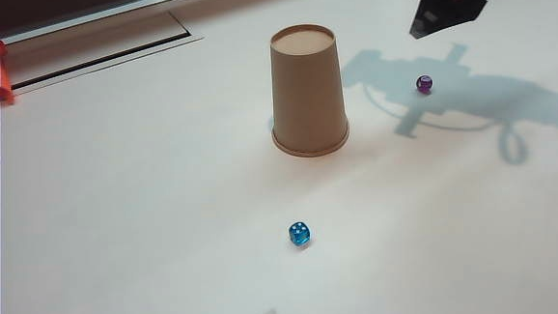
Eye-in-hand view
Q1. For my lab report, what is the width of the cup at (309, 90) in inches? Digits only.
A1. 2.3

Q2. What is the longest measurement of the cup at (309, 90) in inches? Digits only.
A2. 4.4

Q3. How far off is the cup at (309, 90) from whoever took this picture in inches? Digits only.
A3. 13.7

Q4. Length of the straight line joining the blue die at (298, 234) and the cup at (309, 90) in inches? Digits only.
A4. 4.5

